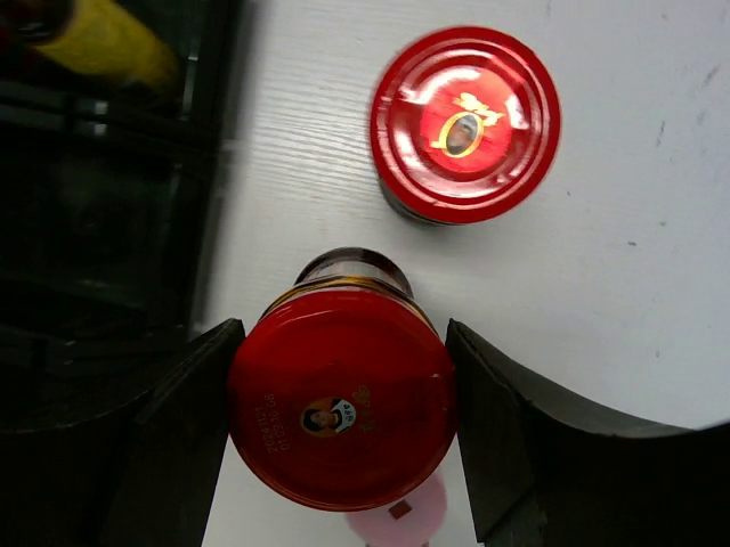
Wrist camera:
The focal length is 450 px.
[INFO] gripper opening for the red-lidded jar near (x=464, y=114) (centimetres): 6.4
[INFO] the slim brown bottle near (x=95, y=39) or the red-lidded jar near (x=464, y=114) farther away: slim brown bottle
